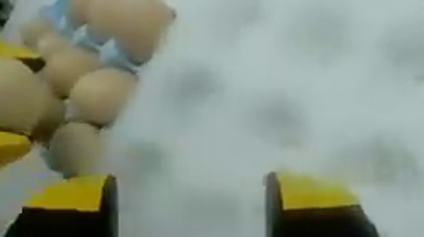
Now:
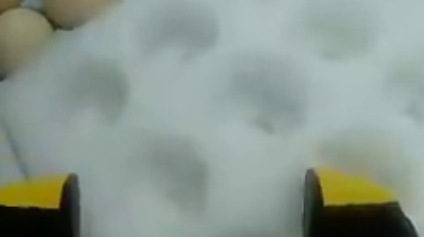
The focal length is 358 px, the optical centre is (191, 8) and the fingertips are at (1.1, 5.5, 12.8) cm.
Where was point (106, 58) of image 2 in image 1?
[143, 138]
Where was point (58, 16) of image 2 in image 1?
[96, 118]
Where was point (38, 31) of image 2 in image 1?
[87, 138]
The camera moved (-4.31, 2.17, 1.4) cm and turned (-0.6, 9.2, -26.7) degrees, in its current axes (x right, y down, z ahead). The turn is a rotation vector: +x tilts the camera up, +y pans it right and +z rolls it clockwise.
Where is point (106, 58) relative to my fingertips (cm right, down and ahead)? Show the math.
Same point in image 1: (143, 138)
Lens distortion: small
Without the rotation = (143, 138) rotated by (0.6, -9.2, 26.7) degrees = (29, 90)
Shift in x = 29 - 106 = -77 px
Pixels from centre = 29 - 191 = -162 px
Depth = (focal length * move right - pixels from centre * move ahead) / shift = (358 * (-4.31) - (-162) * 1.4) / (-77) = (-1542.98 - (-226.8)) / (-77) = -1316.18 / (-77) = 17.1 cm
Right of the camera ~ -4.2 cm
Down from the camera ~ 2.4 cm
Offset = (right, down, depth) - fingertips = (-4.2, 2.4, 17.1) - (1.1, 5.5, 12.8) = (-5.3, -3.1, 4.3) cm
Is that point where the fingertips would close? no
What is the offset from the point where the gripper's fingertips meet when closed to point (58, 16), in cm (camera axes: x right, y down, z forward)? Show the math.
Same point in image 1: (96, 118)
Lens distortion: large, but it mostly cancels out here
Without the rotation = (96, 118) rotated by (0.6, -9.2, 26.7) degrees = (-9, 50)
Shift in x = -9 - 58 = -67 px
Pixels from centre = -9 - 191 = -200 px
Depth = (focal length * move right - pixels from centre * move ahead) / shift = (358 * (-4.31) - (-200) * 1.4) / (-67) = (-1542.98 - (-280)) / (-67) = -1262.98 / (-67) = 18.9 cm
Right of the camera ~ -7.4 cm
Down from the camera ~ 0.4 cm
Offset = (right, down, depth) - fingertips = (-7.4, 0.4, 18.9) - (1.1, 5.5, 12.8) = (-8.5, -5.1, 6.1) cm
Is that point where the fingertips would close? no
